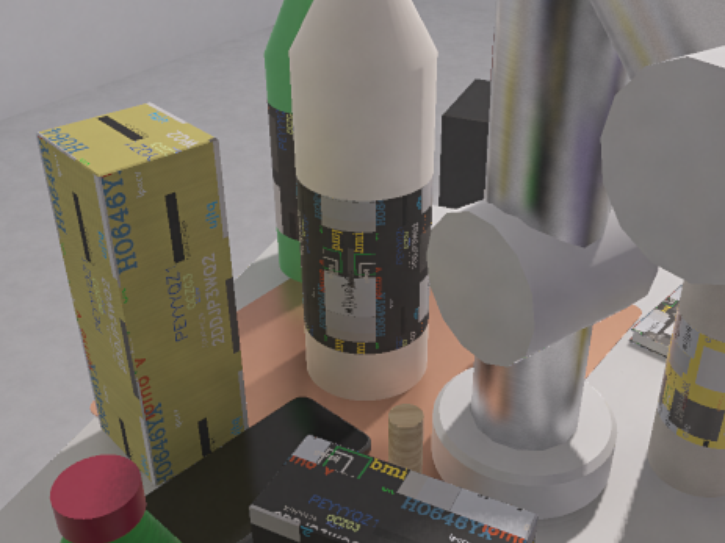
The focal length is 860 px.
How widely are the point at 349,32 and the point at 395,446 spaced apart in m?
0.226

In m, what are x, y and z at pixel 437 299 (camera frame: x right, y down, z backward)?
(0.043, 0.016, -0.486)

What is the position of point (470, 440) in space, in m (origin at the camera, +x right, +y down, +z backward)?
(0.064, 0.100, -0.511)

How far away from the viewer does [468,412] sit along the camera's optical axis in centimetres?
53.2

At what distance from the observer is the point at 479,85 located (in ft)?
6.701

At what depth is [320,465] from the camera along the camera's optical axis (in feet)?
1.025

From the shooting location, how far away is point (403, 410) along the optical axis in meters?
0.461

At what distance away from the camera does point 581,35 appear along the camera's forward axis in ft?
1.219

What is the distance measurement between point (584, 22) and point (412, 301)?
244 millimetres

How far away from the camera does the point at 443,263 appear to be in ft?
1.538

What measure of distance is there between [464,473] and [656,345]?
216mm

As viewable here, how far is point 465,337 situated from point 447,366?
156 millimetres

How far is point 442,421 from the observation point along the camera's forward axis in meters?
0.525

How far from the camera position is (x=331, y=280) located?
55.0 centimetres
